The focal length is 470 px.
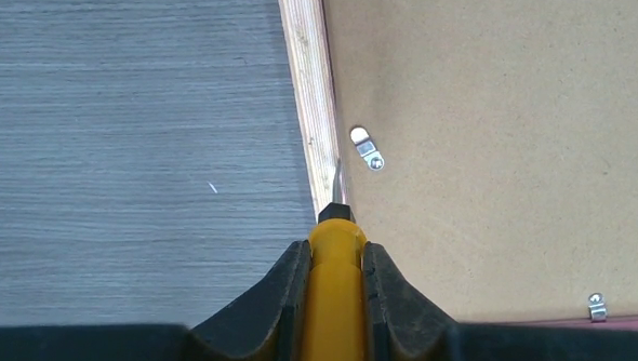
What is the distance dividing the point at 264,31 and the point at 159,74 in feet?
0.176

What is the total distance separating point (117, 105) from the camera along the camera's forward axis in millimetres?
229

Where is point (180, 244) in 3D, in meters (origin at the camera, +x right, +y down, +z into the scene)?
(-0.078, 0.036, 0.266)

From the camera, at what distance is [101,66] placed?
0.723 ft

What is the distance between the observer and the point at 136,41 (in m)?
0.213

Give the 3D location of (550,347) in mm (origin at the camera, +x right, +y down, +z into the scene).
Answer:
(17, 12, 32)

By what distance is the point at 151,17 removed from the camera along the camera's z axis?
20.8 cm

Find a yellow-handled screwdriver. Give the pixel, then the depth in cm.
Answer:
(335, 335), 9.3 cm

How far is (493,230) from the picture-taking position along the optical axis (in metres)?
0.233

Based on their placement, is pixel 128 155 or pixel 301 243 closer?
pixel 301 243

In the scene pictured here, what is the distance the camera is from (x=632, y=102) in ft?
0.645

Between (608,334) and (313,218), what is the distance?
21.8 cm

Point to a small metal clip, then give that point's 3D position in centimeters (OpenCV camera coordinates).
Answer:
(366, 148), at (2.2, -1.5, 21.9)

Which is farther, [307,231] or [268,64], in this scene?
[307,231]

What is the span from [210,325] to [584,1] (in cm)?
18.6

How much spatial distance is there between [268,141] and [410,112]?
0.070 m

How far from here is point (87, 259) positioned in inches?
10.92

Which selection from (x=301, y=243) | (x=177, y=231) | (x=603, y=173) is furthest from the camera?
(x=177, y=231)

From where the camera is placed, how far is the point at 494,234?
23.4 centimetres
